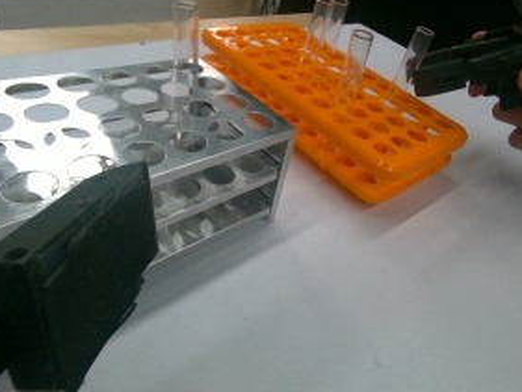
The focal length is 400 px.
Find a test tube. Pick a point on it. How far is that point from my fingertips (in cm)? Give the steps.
Where the fingertips would meet: at (345, 176), depth: about 11.2 cm
Test tube: at (361, 43), depth: about 27.1 cm
Ahead = object depth - fingertip depth = 27.1 - 11.2 = 15.9 cm
Right of the fingertips: about 2.5 cm
Down from the fingertips: about -8.6 cm
Total distance = sqrt(ahead^2 + right^2 + down^2) = sqrt(15.9^2 + 2.5^2 + (-8.6)^2) = 18.2 cm
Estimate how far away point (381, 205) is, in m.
0.319
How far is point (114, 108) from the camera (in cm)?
20.7
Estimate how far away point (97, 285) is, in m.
0.067
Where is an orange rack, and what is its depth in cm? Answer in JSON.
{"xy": [379, 140], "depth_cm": 30.0}
